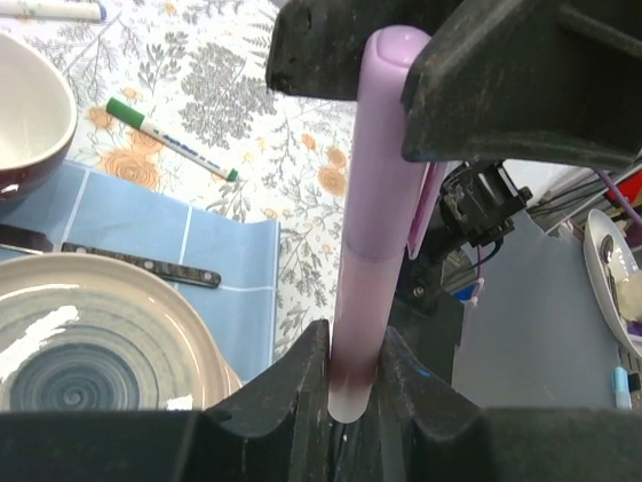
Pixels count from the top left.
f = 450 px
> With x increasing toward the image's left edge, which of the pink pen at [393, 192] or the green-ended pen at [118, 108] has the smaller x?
The pink pen.
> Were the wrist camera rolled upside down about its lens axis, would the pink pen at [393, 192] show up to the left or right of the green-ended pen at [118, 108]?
Left.
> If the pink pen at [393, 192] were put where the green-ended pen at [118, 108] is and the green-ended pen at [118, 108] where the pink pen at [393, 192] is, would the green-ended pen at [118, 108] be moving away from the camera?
No.
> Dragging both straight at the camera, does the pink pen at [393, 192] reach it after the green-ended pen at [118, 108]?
No.
